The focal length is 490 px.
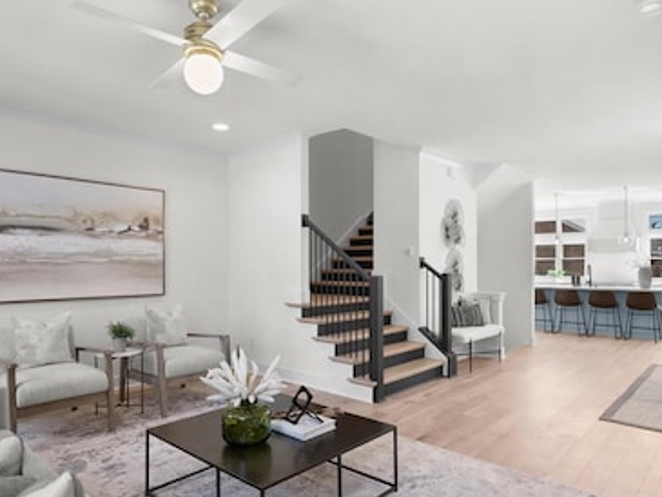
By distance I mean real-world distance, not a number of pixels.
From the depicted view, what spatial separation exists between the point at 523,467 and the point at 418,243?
3188 millimetres

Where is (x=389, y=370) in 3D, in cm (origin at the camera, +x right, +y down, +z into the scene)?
(61, 129, 509)

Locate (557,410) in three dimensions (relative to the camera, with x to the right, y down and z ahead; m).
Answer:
(2.02, 1.46, 4.35)

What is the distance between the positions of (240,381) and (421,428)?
2.00 metres

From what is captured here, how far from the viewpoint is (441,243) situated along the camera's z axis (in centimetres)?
645

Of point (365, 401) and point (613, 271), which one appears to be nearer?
point (365, 401)

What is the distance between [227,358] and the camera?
489 cm

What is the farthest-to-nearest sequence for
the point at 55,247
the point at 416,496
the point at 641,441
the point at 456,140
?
the point at 456,140, the point at 55,247, the point at 641,441, the point at 416,496

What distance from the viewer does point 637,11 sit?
8.61ft

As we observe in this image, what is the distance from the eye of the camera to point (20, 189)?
4.19 metres

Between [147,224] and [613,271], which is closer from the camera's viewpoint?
[147,224]

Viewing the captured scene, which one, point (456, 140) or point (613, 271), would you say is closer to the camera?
point (456, 140)

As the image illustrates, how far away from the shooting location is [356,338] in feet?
17.4

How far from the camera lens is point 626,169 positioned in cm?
708

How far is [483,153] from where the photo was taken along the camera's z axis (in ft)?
20.1

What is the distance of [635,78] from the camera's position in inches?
142

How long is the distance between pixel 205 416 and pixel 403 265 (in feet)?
11.8

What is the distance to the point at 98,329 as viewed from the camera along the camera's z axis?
4666mm

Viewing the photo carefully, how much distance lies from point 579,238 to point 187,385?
9228mm

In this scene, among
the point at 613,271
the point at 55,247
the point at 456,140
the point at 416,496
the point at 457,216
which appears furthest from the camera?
the point at 613,271

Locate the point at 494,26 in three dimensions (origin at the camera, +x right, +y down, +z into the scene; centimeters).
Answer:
(91, -124, 278)

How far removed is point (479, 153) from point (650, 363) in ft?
11.5

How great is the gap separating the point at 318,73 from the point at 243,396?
88.9 inches
